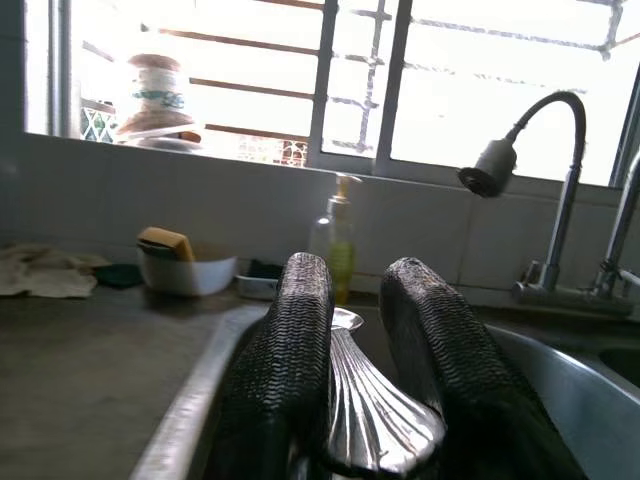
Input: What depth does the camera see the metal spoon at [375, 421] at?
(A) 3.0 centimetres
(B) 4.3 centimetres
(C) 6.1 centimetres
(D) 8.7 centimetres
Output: C
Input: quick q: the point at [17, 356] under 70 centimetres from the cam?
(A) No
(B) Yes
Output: B
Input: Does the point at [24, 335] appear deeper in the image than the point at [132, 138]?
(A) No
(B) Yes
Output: A
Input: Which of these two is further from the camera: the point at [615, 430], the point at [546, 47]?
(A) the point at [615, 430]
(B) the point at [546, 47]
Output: B
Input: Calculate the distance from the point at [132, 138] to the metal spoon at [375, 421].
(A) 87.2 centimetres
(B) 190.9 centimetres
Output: A
